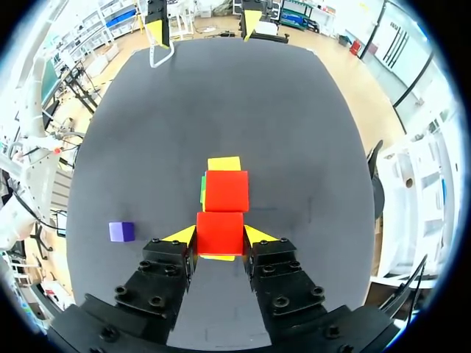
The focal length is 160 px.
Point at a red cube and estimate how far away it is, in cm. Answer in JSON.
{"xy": [219, 229], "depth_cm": 9.1}
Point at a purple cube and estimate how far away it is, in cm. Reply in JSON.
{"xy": [121, 231], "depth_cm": 17.5}
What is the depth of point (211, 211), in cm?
9.9
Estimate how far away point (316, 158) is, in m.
0.24
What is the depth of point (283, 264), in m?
0.07
